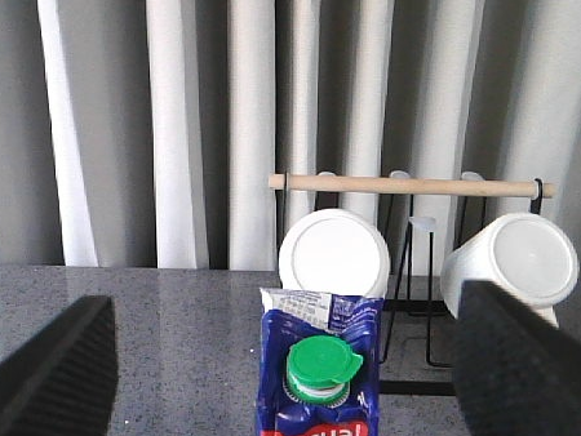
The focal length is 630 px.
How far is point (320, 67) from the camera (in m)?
0.638
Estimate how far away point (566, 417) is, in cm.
7.8
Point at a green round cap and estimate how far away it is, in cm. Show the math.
Location: (322, 363)
Edge pixels: (298, 395), (339, 338)
Size in the image = sqrt((339 - 298)^2 + (395 - 338)^2) = 70 px
True size ≈ 3.2 cm
Distance = focal length * true size / size in the image = 630 * 3.2 / 70 = 28.8 cm
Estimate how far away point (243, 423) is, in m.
0.519
